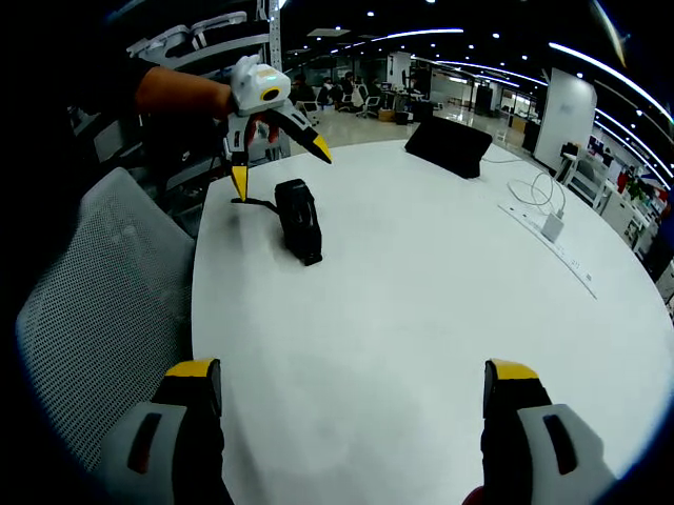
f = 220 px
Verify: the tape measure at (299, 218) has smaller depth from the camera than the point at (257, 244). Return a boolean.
True
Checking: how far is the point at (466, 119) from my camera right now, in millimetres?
3844 mm
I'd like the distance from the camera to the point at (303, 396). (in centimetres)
17.3 cm
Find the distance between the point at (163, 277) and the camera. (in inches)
9.3 in
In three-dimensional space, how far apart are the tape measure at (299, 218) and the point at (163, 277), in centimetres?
21.2 cm
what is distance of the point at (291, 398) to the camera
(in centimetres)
17.0 cm
